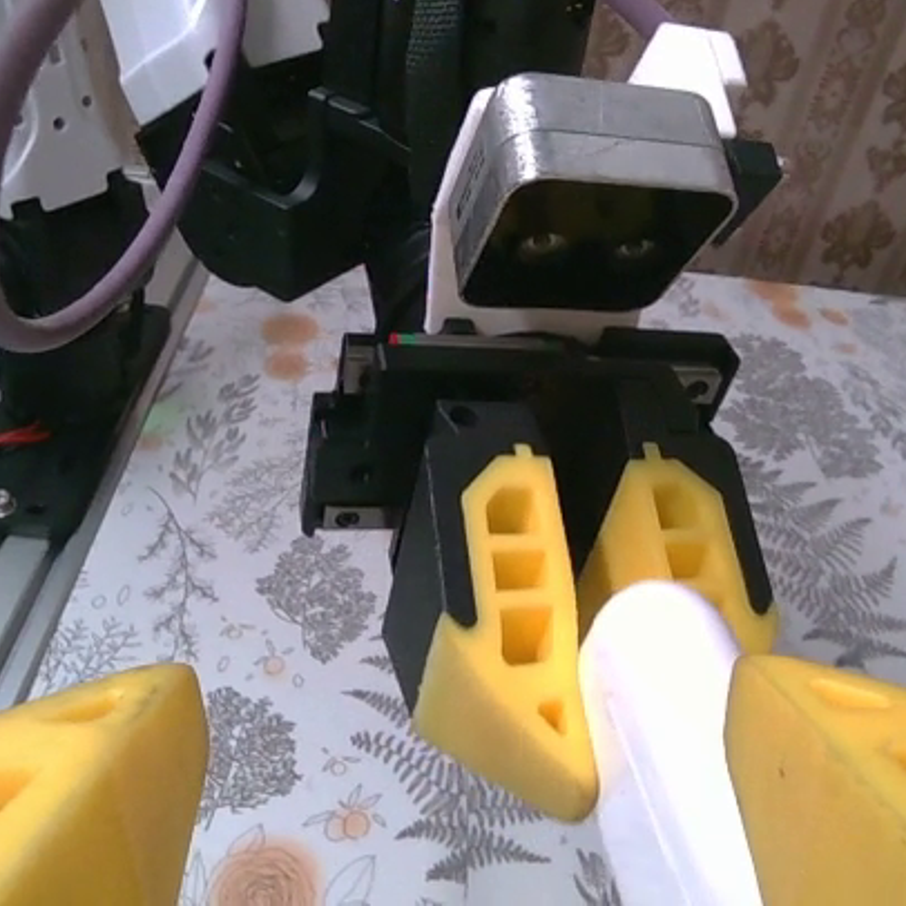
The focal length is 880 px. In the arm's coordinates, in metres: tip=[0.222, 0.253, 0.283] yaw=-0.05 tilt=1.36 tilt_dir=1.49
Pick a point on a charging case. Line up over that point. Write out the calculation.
Charging case: pixel (677, 750)
Spot straight below the gripper: below the picture
Offset right in the picture ≈ 0.036 m
Offset up in the picture ≈ 0.016 m
Picture right, in the arm's axes = (cos(yaw), sin(yaw)) = (cos(-0.05), sin(-0.05)) = (0.999, -0.050)
Picture up, in the arm's axes = (-sin(yaw), cos(yaw)) = (0.050, 0.999)
Move = offset right × picture right + offset up × picture up = 0.036 × (0.999, -0.050) + 0.016 × (0.050, 0.999) = (0.037, 0.014) m
New position = tip + move = (0.222, 0.253) + (0.037, 0.014) = (0.259, 0.267) m
Length of the move = √(0.037² + 0.014²) = 0.040 m
Lined up to begin with (within 0.02 m)? 0.040 ≥ 0.02, so no
